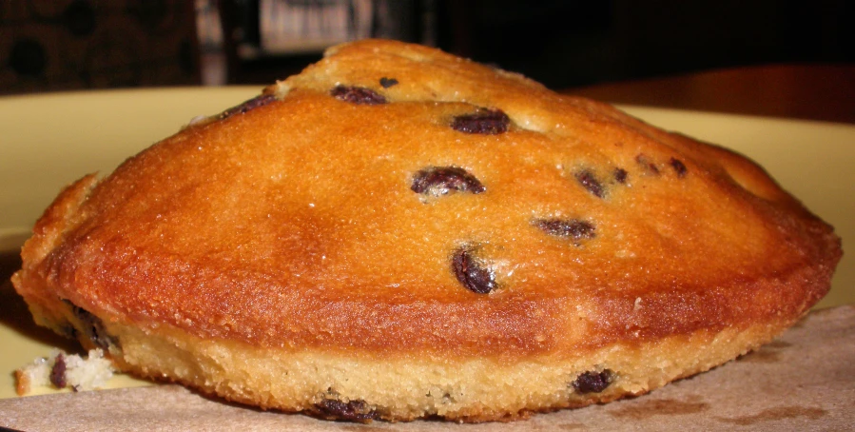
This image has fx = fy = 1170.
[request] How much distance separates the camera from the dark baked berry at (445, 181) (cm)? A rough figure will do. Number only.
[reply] 16
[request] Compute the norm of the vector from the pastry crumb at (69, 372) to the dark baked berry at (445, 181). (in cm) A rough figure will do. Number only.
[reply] 6
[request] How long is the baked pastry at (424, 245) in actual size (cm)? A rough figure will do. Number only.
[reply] 11
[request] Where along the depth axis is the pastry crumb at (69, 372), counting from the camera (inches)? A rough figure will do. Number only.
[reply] 6
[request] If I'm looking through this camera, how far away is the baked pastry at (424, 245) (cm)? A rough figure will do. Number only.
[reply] 15
